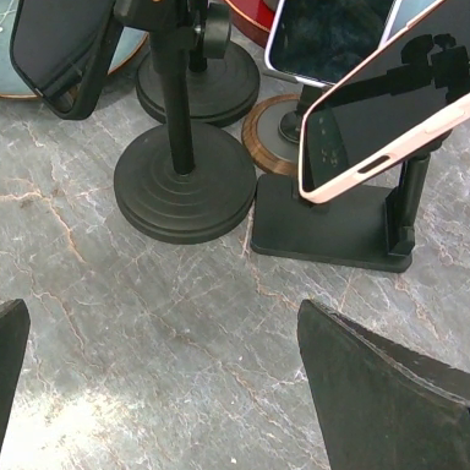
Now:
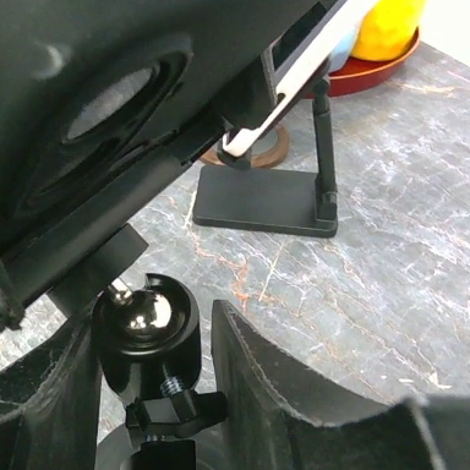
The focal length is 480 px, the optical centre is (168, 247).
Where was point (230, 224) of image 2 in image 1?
[293, 254]
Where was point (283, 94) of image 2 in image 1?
[387, 157]
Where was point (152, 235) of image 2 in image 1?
[207, 266]
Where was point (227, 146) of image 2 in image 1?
[306, 192]
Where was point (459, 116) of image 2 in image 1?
out of view
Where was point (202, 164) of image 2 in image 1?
[260, 172]
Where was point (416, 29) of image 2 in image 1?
out of view
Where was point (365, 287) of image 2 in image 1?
[439, 337]
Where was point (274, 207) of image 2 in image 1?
[342, 234]
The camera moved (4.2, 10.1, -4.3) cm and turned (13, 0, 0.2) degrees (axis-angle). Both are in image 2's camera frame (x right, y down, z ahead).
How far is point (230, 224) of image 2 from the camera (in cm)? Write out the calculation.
Same point in image 1: (293, 254)
Lens distortion: small
Corrected for the turn = (293, 254) rotated by (-13, 0, -0.2) degrees = (297, 365)
Disparity in y = 365 - 224 = 141 px
Pixels from centre = 365 - 247 = 118 px
Depth = (focal length * move down - pixels from centre * move ahead) / disparity = (480 * 10.1 - 118 * (-4.3)) / 141 = (4848 - (-507.4)) / 141 = 5355.4 / 141 = 38.0 cm
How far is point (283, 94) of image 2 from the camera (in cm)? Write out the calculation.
Same point in image 1: (387, 157)
Lens distortion: small
Corrected for the turn = (387, 157) rotated by (-13, 0, -0.2) degrees = (383, 266)
Disparity in y = 266 - 94 = 172 px
Pixels from centre = 266 - 247 = 19 px
Depth = (focal length * move down - pixels from centre * move ahead) / disparity = (480 * 10.1 - 19 * (-4.3)) / 172 = (4848 - (-81.7)) / 172 = 4929.7 / 172 = 28.7 cm
